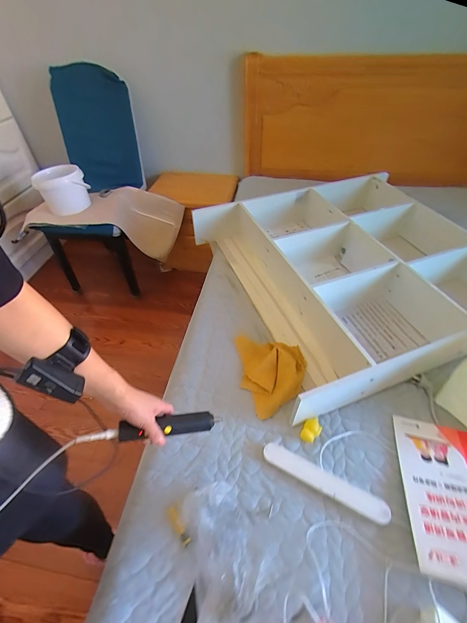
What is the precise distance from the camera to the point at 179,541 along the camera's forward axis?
0.529 m

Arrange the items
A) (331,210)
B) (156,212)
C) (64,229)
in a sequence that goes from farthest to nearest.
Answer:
(156,212), (64,229), (331,210)

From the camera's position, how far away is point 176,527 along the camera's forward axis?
52.8cm

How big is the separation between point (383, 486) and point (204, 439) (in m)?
0.380

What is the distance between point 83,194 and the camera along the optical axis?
126.1 centimetres

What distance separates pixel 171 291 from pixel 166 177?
0.628 metres

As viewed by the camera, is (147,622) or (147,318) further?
(147,318)

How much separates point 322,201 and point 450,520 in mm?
967

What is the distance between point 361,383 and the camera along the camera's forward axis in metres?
0.642

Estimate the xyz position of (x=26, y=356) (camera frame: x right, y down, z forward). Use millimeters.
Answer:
(-250, 54, 351)

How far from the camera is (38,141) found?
5.049ft

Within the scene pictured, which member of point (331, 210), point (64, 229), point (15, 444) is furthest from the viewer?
point (64, 229)

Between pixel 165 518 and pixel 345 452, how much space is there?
15.53 inches

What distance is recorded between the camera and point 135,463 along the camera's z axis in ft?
3.310

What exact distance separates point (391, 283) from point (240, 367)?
544 mm

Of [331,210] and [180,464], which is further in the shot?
[331,210]

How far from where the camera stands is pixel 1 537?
435 millimetres

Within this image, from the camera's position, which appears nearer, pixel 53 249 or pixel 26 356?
pixel 26 356

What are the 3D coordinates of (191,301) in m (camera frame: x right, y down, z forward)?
(-0.219, -0.052, 1.533)

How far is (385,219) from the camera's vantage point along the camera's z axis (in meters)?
1.079

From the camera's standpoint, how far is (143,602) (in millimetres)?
471

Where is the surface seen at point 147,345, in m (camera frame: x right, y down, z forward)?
(-0.409, 0.160, 1.386)

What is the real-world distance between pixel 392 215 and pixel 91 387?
1.105m
